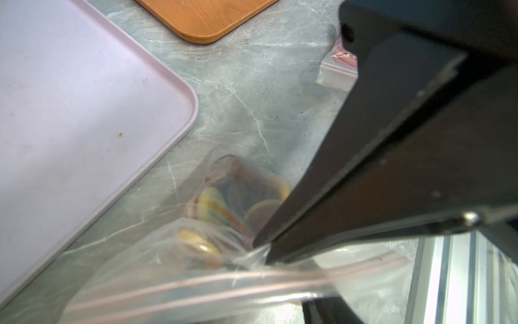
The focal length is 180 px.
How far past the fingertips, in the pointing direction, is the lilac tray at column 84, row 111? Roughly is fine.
10 cm
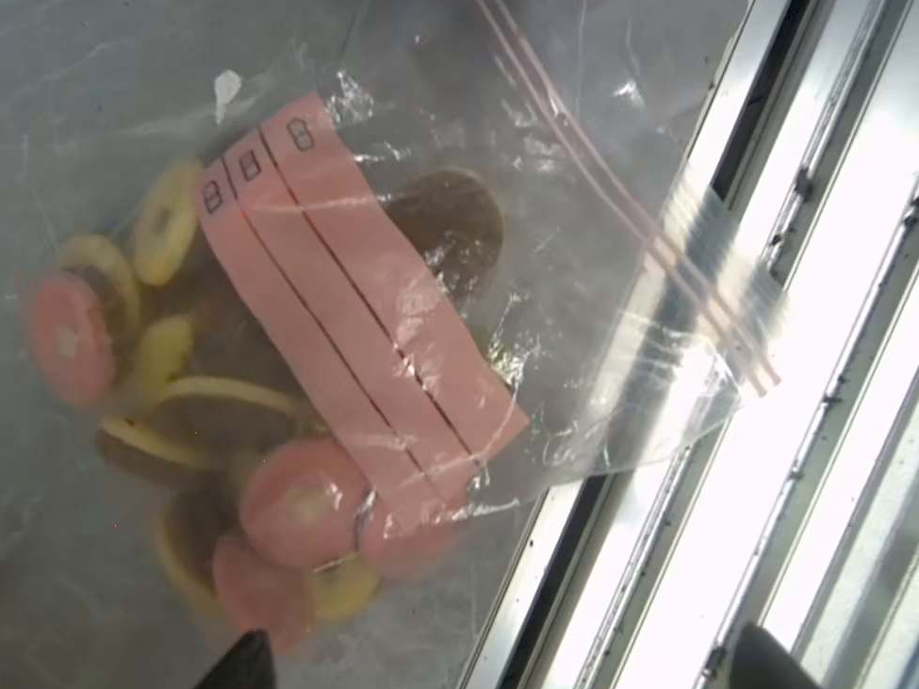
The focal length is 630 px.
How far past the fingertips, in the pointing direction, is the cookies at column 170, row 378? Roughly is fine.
6 cm
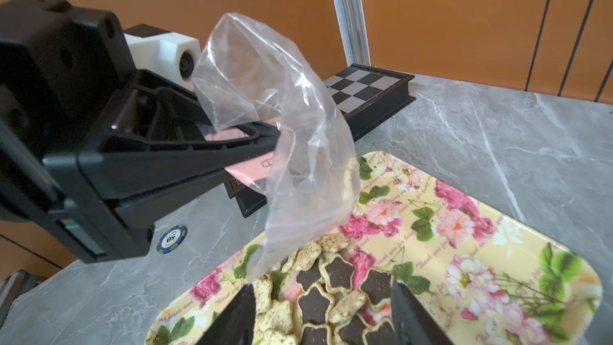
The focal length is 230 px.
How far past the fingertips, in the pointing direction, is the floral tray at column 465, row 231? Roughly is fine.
10 cm
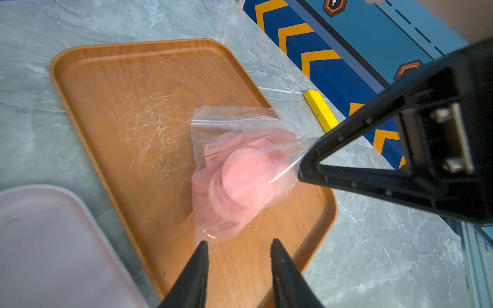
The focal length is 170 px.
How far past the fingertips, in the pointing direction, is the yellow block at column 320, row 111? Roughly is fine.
25 cm
